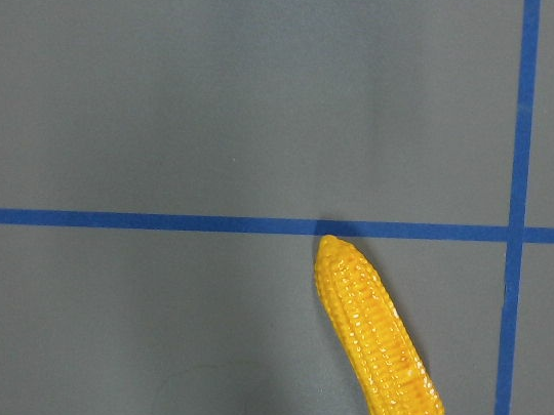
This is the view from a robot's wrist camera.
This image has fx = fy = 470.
Please tell me the depth of the surface at (134, 286) as seen from the camera. Answer in a sentence. In camera coordinates, the surface at (134, 286) has a depth of 30.5 cm.
From where this photo was taken, how far away is the surface at (471, 305)? Answer in a sentence. The surface at (471, 305) has a depth from the camera of 30.1 cm.
Work out how far the surface at (433, 110) is from the camera's viewpoint. Answer in a sentence. The estimated depth of the surface at (433, 110) from the camera is 29.1 cm.
The surface at (52, 98) — depth? Answer in a sentence. The distance from the camera to the surface at (52, 98) comes out to 29.5 cm.
the depth at the surface at (314, 79)? Answer in a sentence. From the look of it, the surface at (314, 79) is 29.1 cm from the camera.
